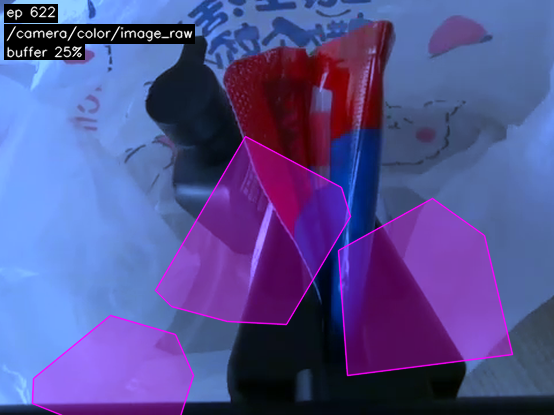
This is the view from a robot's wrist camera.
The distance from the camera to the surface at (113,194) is 22.2 cm.
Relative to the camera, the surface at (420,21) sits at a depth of 17.7 cm.
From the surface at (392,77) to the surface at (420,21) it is 3.7 cm.
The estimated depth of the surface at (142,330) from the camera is 22.8 cm.
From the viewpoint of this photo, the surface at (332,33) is 18.8 cm away.
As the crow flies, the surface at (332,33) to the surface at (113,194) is 15.0 cm.
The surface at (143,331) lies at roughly 22.8 cm from the camera.
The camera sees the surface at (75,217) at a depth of 20.8 cm.
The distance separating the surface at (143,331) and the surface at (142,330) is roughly 0.1 cm.
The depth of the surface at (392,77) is 21.1 cm.
